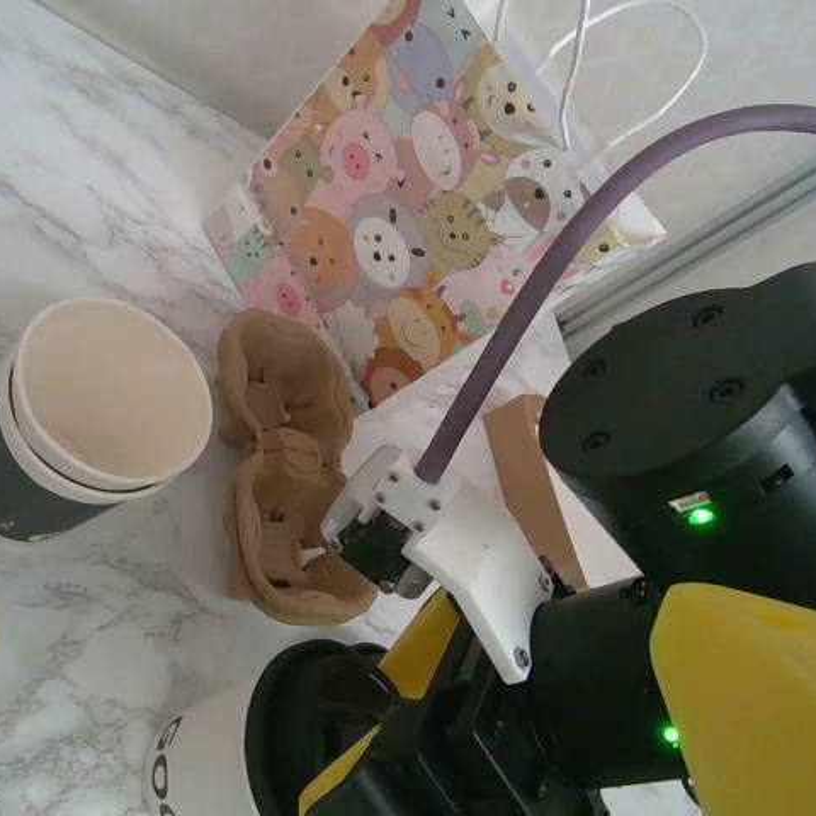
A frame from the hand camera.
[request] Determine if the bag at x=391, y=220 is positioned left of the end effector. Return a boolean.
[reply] false
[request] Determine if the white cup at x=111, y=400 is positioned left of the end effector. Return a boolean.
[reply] true
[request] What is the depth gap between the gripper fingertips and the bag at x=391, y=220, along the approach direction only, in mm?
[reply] 380
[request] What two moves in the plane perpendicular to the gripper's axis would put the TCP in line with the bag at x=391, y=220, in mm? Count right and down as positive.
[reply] (43, 39)
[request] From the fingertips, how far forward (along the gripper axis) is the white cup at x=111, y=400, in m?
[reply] 0.219
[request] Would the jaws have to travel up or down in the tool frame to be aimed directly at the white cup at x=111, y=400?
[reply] down
